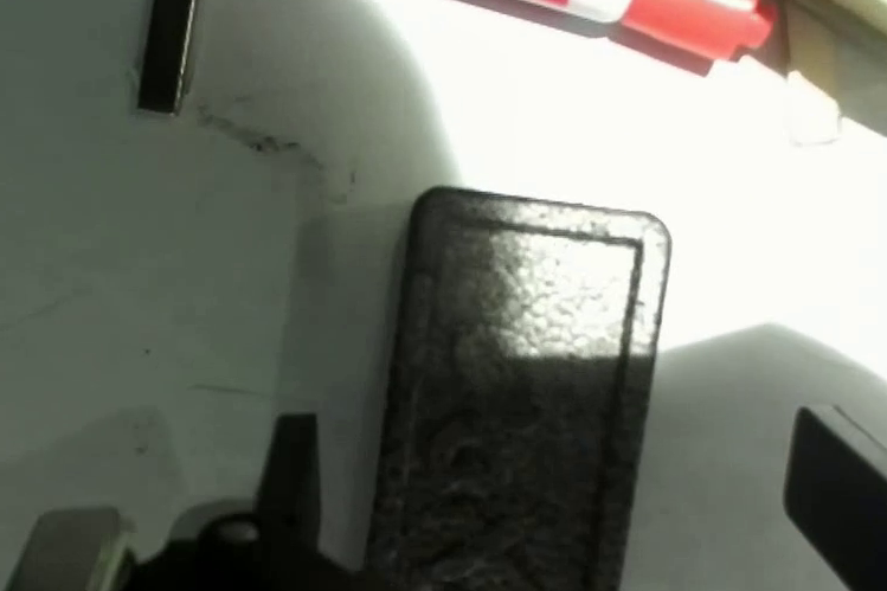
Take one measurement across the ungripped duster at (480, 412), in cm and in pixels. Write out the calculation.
Actual span ≈ 5.6 cm
Edges: (385, 400), (641, 434)
Span in pixels = √((641 − 385)² + (434 − 400)²) = 258 px
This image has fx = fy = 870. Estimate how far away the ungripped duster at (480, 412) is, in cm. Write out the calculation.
Distance from the camera = focal length × actual span / span in pixels = 870 × 5.6 / 258 = 18.9 cm
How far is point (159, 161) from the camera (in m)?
0.201
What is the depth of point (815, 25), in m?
0.177
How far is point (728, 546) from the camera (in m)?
0.194
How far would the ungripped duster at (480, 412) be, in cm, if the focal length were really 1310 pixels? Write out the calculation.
Distance from the camera = focal length × actual span / span in pixels = 1310 × 5.6 / 258 = 28.4 cm
